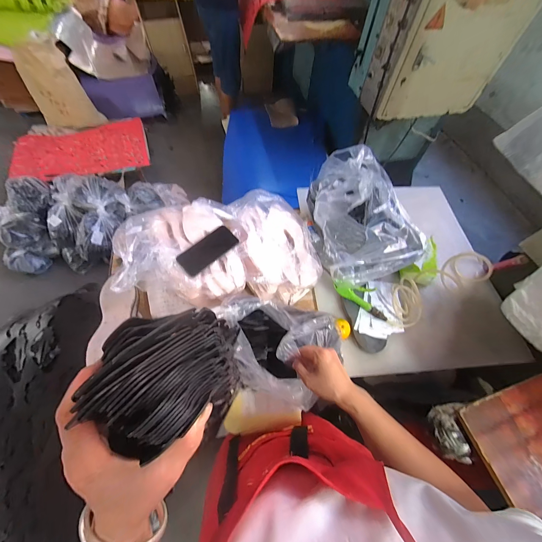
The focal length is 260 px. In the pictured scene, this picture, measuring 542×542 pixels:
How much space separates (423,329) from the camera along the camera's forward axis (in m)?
0.731

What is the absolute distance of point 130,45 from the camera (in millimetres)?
2068

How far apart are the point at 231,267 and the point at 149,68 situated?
2.303 m

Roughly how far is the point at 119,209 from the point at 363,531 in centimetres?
168.8

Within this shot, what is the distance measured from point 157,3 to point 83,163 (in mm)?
1317

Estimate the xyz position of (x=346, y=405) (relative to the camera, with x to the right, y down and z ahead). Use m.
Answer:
(0.115, 0.207, 0.393)

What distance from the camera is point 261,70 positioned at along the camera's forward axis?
7.539 ft

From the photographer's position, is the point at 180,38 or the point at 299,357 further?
the point at 180,38

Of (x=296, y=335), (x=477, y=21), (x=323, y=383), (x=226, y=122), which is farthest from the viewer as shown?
(x=226, y=122)

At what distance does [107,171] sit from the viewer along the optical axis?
1.747 metres

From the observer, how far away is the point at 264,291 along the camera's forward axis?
28.81 inches

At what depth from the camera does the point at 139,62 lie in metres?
2.034

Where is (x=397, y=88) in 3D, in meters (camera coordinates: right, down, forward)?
(0.499, -0.722, 1.010)

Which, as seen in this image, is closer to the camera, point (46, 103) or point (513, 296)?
point (513, 296)

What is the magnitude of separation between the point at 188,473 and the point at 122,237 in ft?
3.090

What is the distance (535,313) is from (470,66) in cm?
101.6

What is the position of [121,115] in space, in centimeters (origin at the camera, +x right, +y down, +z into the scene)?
(-126.7, -132.5, 217.4)

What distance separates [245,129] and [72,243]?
1.234m

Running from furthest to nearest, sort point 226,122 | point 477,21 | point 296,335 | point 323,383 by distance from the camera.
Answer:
point 226,122
point 477,21
point 296,335
point 323,383

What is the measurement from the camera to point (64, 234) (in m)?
1.429

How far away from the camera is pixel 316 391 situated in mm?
416

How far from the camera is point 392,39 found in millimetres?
916

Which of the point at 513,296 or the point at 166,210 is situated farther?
the point at 166,210
